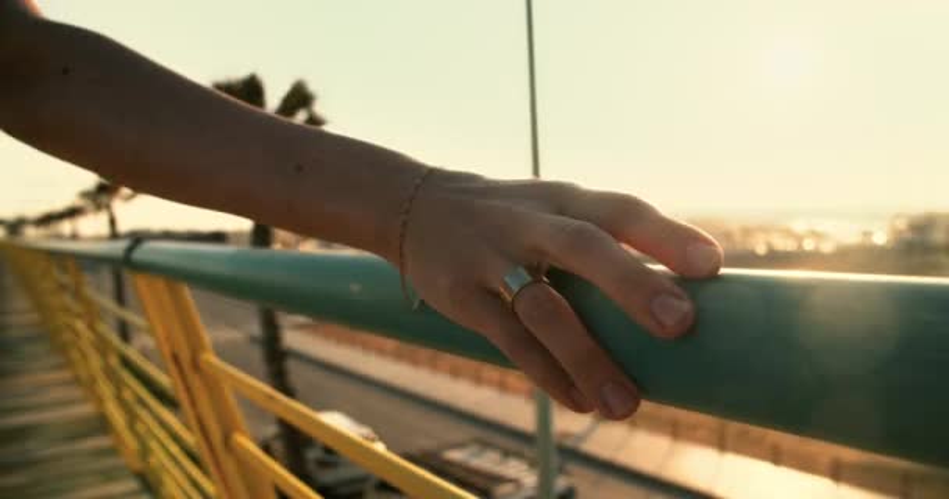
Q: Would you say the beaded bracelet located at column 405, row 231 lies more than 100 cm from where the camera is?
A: No
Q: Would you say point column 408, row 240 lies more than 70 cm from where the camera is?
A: No
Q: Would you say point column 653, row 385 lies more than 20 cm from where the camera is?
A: Yes
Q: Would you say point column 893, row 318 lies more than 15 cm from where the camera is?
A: Yes
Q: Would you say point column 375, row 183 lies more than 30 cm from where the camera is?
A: Yes
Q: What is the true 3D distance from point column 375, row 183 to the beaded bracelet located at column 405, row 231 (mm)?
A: roughly 28 mm
